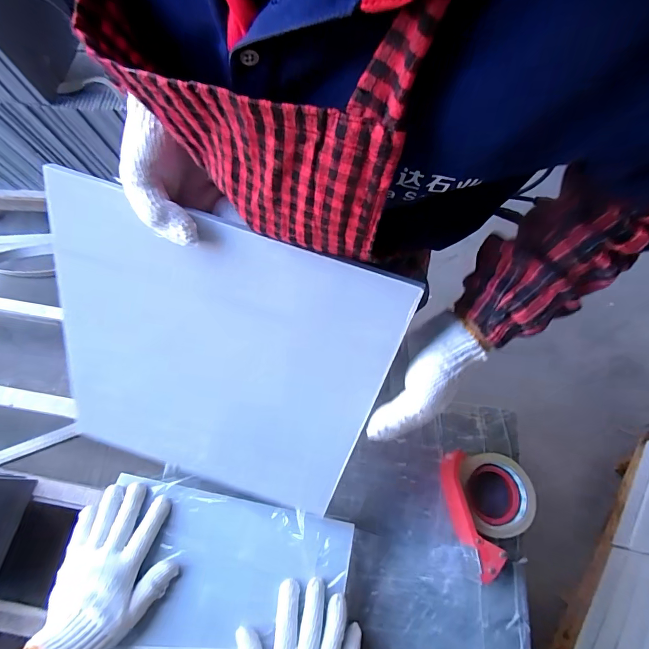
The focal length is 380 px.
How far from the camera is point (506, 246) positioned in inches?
12.06

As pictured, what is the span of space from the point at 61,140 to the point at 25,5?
0.904ft

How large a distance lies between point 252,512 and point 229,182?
40.0 cm

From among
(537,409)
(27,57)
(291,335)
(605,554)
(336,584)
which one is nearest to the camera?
(291,335)

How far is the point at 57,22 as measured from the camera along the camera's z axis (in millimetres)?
919

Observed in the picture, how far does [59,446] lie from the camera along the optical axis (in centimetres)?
115.5

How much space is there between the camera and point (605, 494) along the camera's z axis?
41.84 inches

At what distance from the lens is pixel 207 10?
0.612ft

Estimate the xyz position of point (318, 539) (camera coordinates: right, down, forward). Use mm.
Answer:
(-7, 261, 461)

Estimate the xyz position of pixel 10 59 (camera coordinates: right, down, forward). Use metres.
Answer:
(-0.678, -0.572, 0.822)

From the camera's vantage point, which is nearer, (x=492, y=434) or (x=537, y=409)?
(x=492, y=434)

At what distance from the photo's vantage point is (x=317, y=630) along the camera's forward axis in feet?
1.366

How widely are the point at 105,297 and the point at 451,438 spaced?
48.0cm

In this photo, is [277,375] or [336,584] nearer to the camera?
[277,375]

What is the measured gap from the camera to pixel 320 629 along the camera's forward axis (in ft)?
1.370

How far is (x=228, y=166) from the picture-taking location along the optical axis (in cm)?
23.1

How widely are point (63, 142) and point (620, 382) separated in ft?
6.270

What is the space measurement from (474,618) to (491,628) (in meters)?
0.022

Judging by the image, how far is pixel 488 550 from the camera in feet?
1.476

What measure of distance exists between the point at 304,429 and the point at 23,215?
1.669 metres

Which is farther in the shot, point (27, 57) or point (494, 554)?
point (27, 57)

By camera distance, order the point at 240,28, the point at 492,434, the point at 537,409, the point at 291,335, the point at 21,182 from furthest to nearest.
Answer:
1. the point at 537,409
2. the point at 21,182
3. the point at 492,434
4. the point at 291,335
5. the point at 240,28

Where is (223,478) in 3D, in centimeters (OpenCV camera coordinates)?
(-11.8, 18.2, 44.7)
